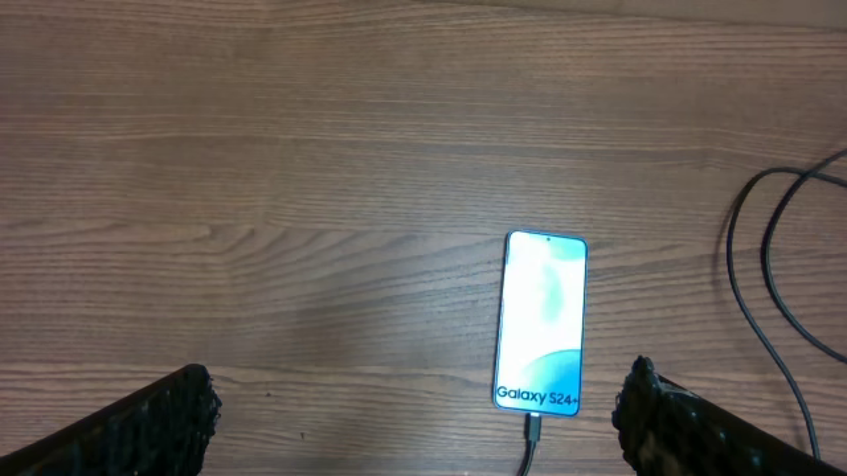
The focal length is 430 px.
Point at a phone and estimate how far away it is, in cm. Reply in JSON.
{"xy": [545, 270], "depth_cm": 39.3}
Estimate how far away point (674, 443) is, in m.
0.079
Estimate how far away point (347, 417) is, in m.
0.363
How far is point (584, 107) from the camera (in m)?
0.441
